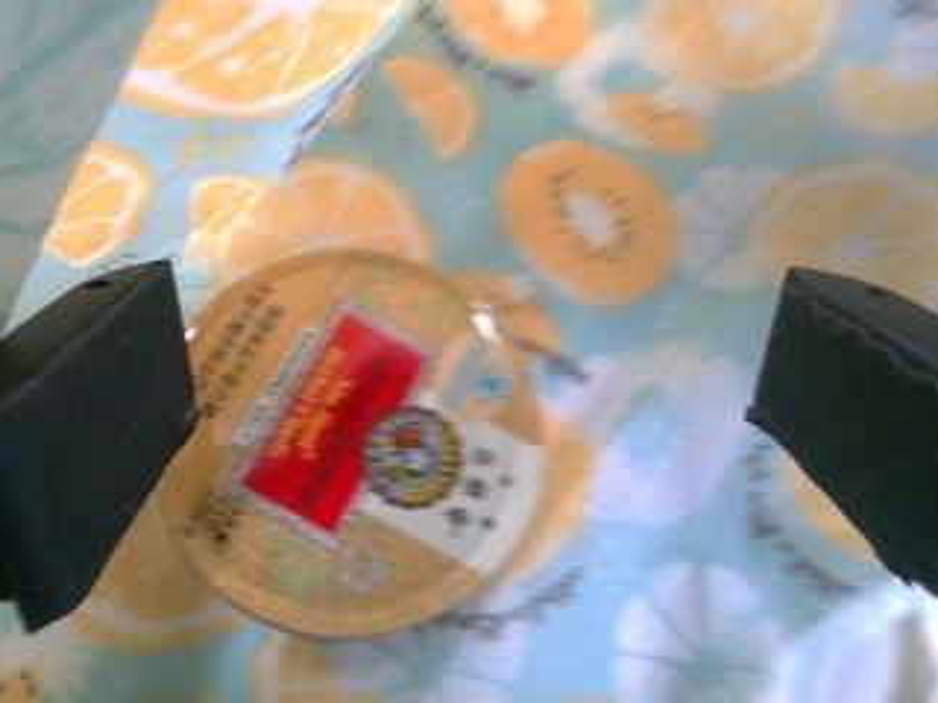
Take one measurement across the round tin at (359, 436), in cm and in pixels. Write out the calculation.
Actual size: about 6.9 cm
Edge pixels: (321, 634), (394, 260)
Size in the image = sqrt((394 - 321)^2 + (634 - 260)^2) = 381 px
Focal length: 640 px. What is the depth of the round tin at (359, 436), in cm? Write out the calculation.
Depth = focal length * actual size / size in the image = 640 * 6.9 / 381 = 11.6 cm
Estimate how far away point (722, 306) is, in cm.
15.8
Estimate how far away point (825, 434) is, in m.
0.082
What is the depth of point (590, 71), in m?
0.181
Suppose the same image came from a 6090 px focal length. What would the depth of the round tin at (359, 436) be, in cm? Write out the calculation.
Depth = focal length * actual size / size in the image = 6090 * 6.9 / 381 = 110.3 cm
